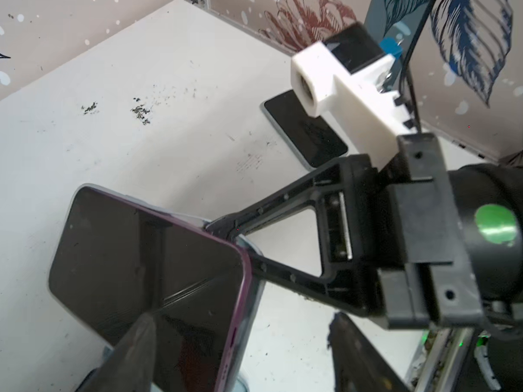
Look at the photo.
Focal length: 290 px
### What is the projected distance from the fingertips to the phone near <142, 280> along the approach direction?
About 2.1 in.

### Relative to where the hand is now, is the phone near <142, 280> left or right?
Left.

